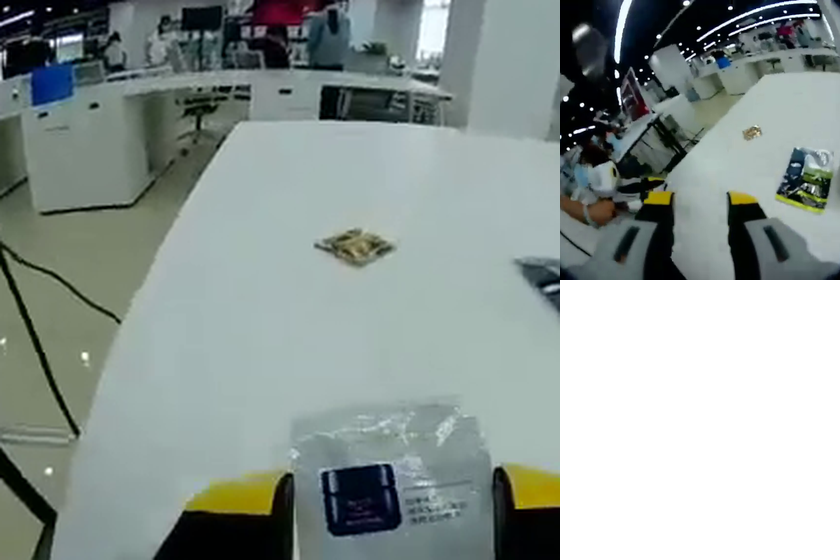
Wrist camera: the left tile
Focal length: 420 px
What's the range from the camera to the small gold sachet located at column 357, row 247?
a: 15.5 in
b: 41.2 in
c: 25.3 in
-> a
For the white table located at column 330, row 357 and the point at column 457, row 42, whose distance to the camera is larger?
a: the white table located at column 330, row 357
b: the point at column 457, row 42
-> b
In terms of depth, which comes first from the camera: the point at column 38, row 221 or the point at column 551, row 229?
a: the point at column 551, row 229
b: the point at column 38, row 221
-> a
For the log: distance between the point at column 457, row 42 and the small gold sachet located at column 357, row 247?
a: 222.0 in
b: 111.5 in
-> b
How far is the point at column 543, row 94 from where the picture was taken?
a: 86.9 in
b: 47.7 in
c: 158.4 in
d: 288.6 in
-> a
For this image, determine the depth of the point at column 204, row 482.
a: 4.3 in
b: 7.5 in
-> b
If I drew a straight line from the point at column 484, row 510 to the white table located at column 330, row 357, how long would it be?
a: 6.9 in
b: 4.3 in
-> a
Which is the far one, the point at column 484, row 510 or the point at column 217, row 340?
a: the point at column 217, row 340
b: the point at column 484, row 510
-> a
